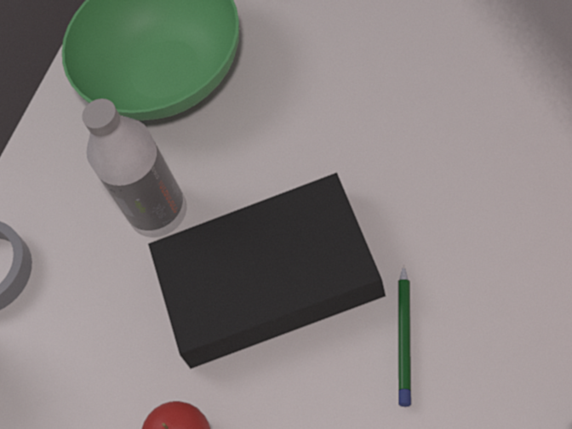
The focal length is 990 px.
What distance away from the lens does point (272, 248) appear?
90.4cm

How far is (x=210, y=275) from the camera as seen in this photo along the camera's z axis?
90.3 cm

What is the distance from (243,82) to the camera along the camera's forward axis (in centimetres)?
104.9

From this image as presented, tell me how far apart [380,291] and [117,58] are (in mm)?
412

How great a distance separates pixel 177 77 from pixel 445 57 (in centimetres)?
28.5

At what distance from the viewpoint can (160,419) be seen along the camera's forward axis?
828 mm

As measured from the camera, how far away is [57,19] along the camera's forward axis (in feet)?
5.35

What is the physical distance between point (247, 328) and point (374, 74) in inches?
12.42

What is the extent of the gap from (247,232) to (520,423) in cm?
29.3

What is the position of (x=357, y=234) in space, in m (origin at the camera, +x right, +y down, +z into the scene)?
(0.064, 0.018, 0.896)

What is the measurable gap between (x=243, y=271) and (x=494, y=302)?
0.745ft

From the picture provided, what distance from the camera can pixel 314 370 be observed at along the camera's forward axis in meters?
0.88

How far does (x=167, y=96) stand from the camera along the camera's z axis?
3.455 feet

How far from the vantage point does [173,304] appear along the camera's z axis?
895 millimetres

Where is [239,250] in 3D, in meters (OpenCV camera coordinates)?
(-0.043, 0.033, 0.909)

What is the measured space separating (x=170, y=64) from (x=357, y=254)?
33.2 centimetres

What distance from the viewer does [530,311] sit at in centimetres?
87.5

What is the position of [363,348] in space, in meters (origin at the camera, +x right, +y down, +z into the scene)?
(0.069, 0.120, 0.885)
